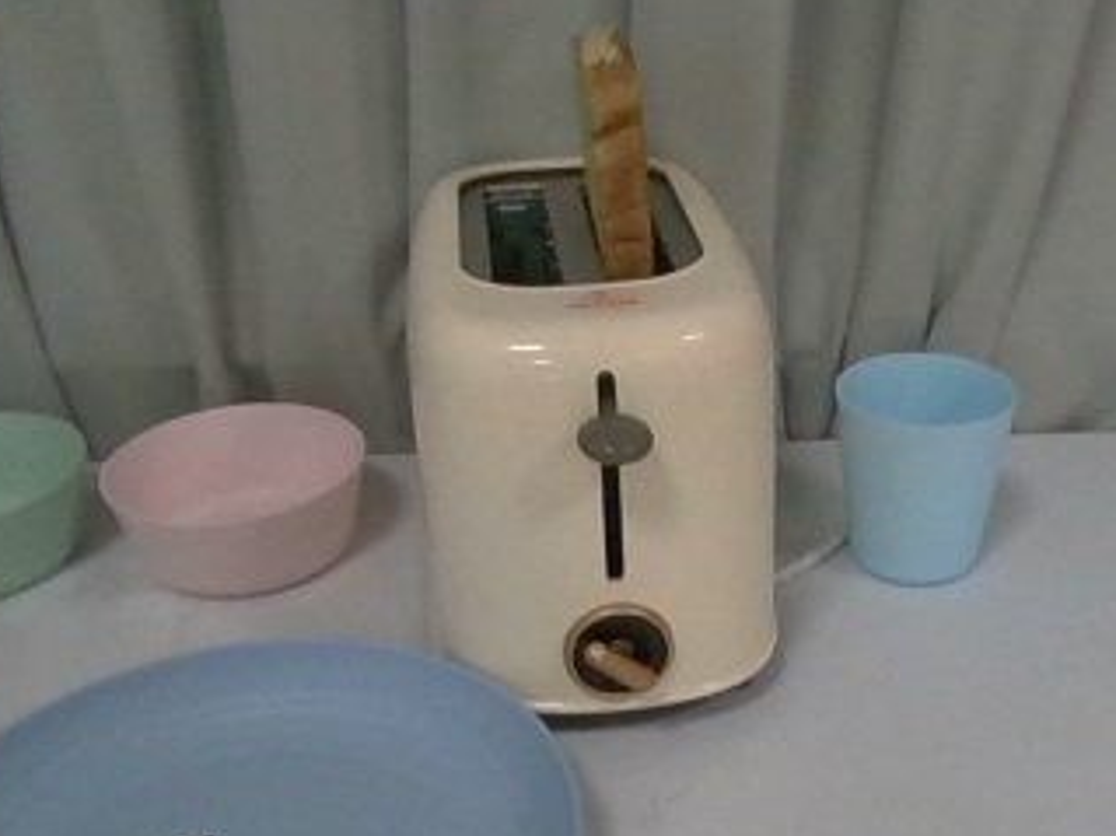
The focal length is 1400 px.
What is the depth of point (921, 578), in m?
0.610
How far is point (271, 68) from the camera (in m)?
0.597
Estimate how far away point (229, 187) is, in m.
0.642
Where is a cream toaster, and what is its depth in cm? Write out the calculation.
Pixel: (592, 411)
Edges: (418, 437), (774, 437)
Size in pixels = 774 - 418 = 356 px
Physical size ≈ 12.7 cm
Depth = focal length × physical size / size in pixels = 1400 × 12.7 / 356 = 49.9 cm
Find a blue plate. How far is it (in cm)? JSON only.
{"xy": [390, 806], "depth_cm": 49.1}
